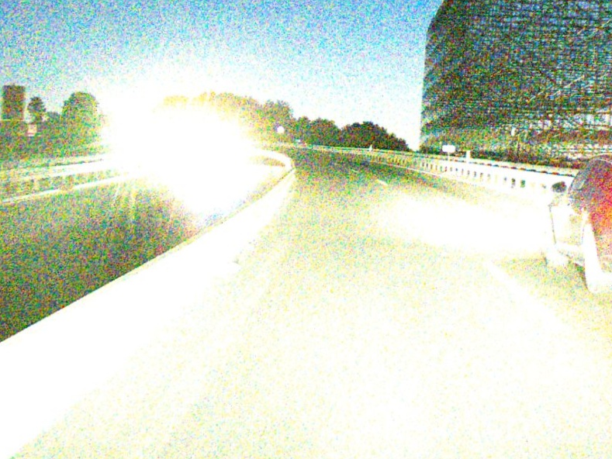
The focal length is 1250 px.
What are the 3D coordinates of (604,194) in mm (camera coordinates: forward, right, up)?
(13264, 3205, 356)

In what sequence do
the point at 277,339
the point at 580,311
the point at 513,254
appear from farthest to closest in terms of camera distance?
the point at 513,254 > the point at 580,311 > the point at 277,339

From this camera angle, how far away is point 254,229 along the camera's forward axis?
20237 millimetres

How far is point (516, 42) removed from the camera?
77.4 meters

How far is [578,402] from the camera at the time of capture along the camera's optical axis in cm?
746

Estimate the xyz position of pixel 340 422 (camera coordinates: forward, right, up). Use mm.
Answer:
(6968, 194, -1009)

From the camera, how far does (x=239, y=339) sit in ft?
32.6

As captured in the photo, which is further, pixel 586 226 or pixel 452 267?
pixel 452 267

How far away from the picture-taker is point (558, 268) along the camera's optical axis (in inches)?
610

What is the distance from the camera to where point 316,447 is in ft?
21.0

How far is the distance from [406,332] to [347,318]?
847 millimetres

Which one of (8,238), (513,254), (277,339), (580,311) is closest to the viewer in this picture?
(277,339)

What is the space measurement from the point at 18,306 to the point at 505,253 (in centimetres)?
777

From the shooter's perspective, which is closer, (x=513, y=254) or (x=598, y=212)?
(x=598, y=212)

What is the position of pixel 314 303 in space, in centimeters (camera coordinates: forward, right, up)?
(1208, 8, -67)

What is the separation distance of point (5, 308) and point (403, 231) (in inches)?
435

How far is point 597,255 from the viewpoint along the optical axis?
13.0 meters

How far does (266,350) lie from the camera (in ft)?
31.0

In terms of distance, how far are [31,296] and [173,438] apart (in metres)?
6.28

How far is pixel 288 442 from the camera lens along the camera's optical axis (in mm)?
6578

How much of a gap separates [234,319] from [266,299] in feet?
4.64

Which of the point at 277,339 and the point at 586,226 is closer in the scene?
the point at 277,339

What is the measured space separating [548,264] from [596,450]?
32.6 feet
